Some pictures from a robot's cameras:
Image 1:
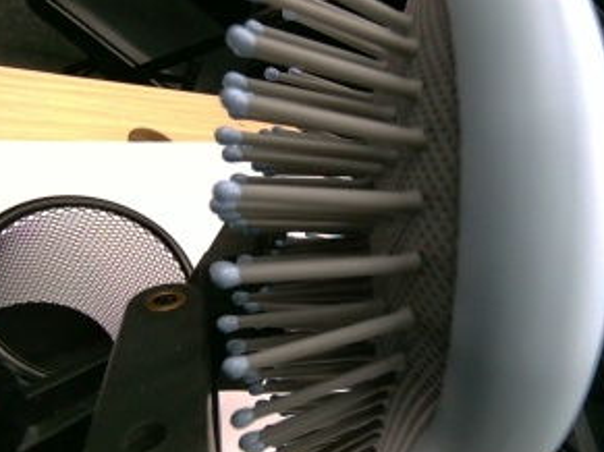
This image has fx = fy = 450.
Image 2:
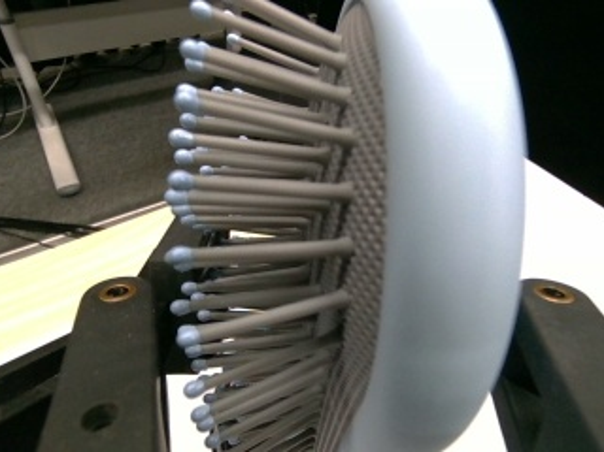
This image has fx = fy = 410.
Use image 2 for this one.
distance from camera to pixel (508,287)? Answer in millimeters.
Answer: approx. 54mm
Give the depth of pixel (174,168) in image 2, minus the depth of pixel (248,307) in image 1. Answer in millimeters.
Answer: 1316mm
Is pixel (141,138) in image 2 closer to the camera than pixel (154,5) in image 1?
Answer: no
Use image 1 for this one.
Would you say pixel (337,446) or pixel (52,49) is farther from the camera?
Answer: pixel (52,49)
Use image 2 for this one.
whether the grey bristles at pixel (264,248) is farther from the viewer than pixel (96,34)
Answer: no
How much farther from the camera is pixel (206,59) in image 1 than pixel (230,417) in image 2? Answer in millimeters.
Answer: 906mm
